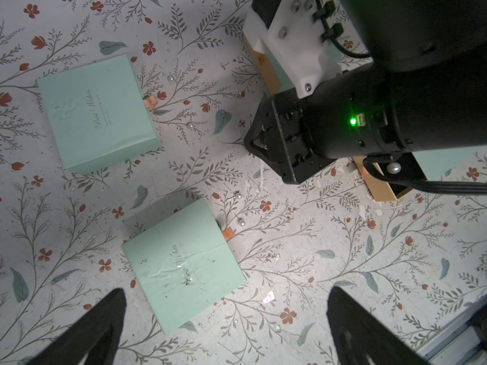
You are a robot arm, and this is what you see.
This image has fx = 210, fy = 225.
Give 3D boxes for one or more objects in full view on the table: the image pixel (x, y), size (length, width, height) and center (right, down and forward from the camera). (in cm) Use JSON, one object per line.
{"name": "mint green box", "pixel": [98, 117], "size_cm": [9.6, 9.1, 3.7], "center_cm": [-14.9, -6.5, 21.1]}

